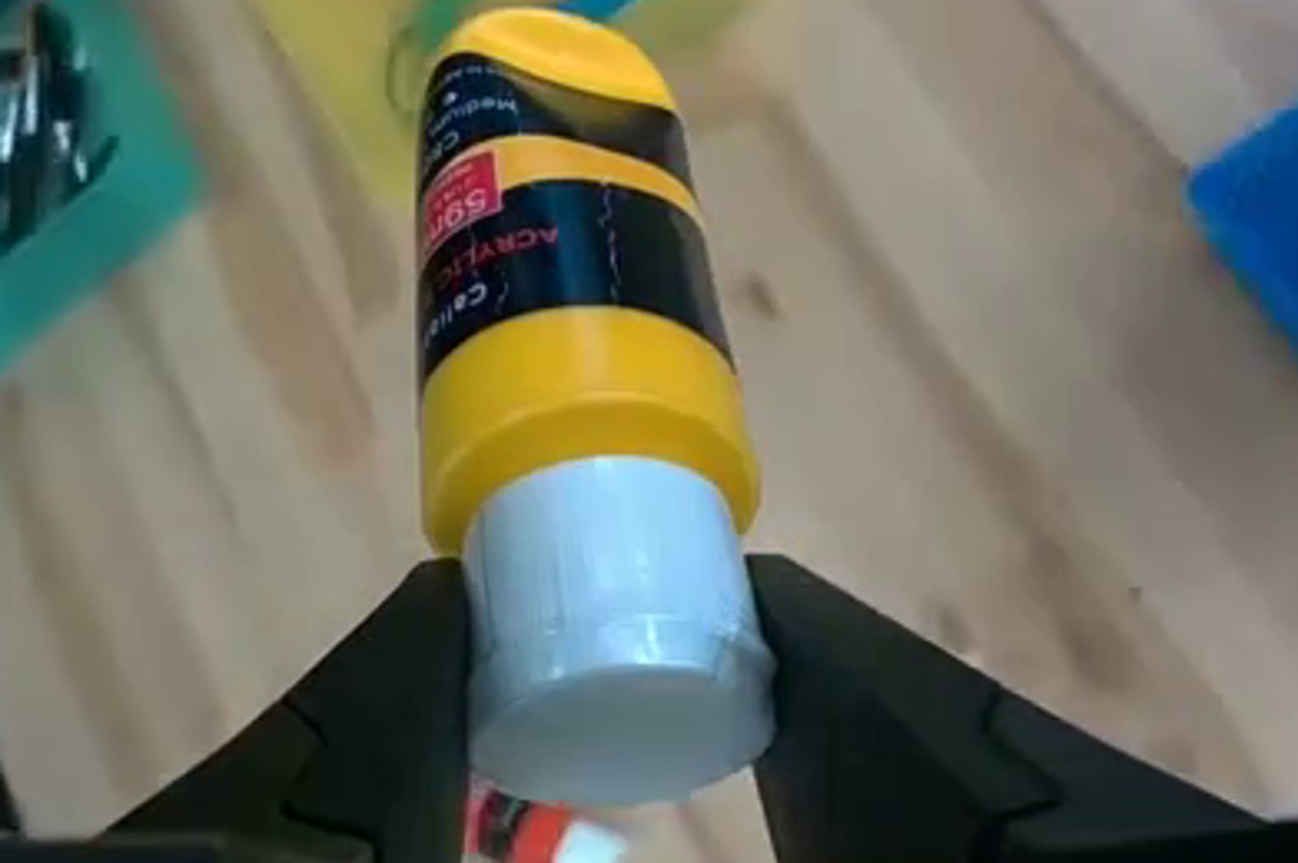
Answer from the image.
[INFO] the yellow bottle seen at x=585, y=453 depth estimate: 10.0 cm
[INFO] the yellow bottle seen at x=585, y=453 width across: 3.1 cm
